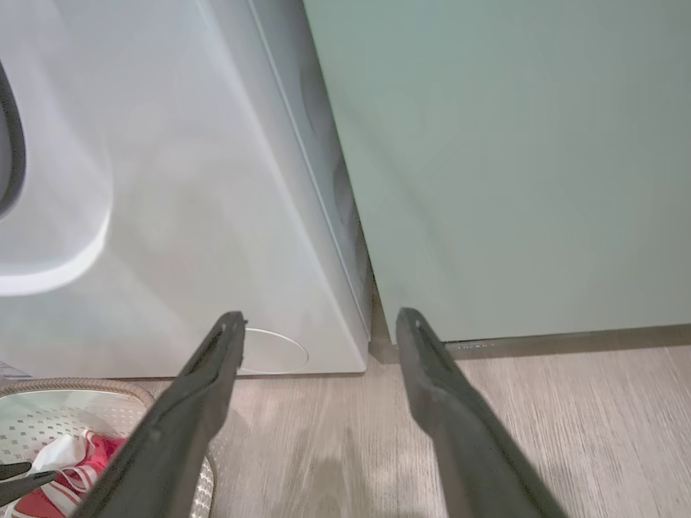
<question>Please give distance of the washer at x=172, y=174 from pixel x=393, y=226.
(A) 58 mm
(B) 91 mm
(C) 143 mm</question>
<answer>(C) 143 mm</answer>
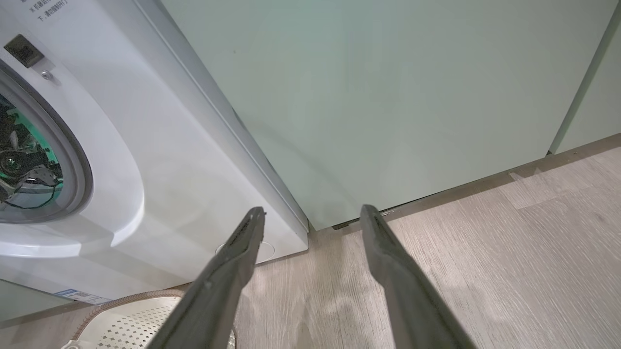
<question>Please give distance of the washing machine at x=160, y=160 from the pale green cabinet at x=388, y=97.
(A) 168 mm
(B) 676 mm
(C) 425 mm
(D) 267 mm</question>
<answer>(D) 267 mm</answer>
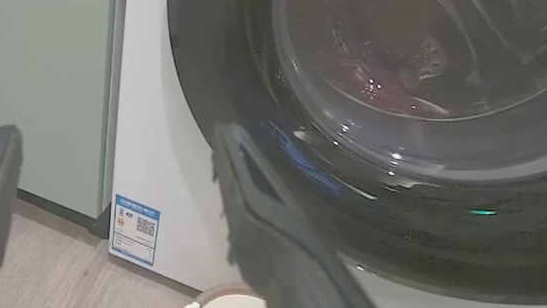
<question>Please give distance of the washing machine at x=164, y=34 from the clothes at x=371, y=78.
(A) 370 mm
(B) 212 mm</question>
<answer>(B) 212 mm</answer>
